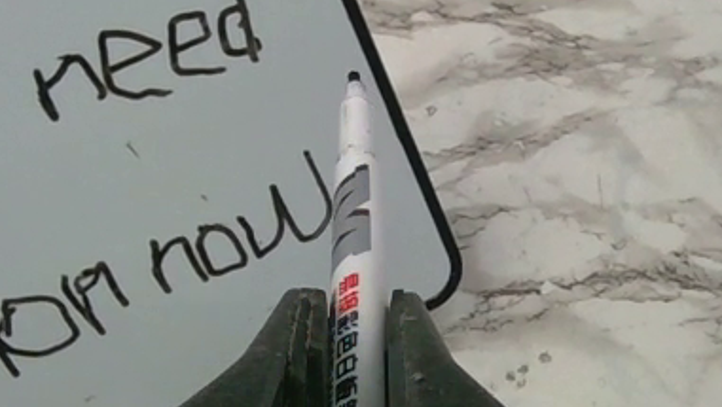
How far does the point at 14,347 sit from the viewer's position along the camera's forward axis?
35.8 cm

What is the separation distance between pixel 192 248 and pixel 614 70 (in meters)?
0.267

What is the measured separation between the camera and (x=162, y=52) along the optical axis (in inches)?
12.91

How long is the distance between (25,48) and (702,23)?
370mm

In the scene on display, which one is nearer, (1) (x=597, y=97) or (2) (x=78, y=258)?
(2) (x=78, y=258)

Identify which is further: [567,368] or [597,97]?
[597,97]

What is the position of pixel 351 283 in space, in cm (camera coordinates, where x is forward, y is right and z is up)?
(14.1, -0.1, -1.4)

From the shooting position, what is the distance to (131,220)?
1.142 feet

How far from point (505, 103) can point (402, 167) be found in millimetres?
141

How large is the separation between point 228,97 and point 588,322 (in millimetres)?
200

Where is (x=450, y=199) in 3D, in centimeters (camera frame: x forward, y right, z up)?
(44.7, 4.9, 0.2)

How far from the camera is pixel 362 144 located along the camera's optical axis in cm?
17.1

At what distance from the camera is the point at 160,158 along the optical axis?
0.341 m

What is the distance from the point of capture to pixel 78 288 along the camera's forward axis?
35.4 centimetres

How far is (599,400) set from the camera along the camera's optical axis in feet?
1.221

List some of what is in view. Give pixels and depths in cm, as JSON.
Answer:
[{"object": "grey marker", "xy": [351, 313], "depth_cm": 13.1}]

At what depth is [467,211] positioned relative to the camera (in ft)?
1.448

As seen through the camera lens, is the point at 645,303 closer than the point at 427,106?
Yes
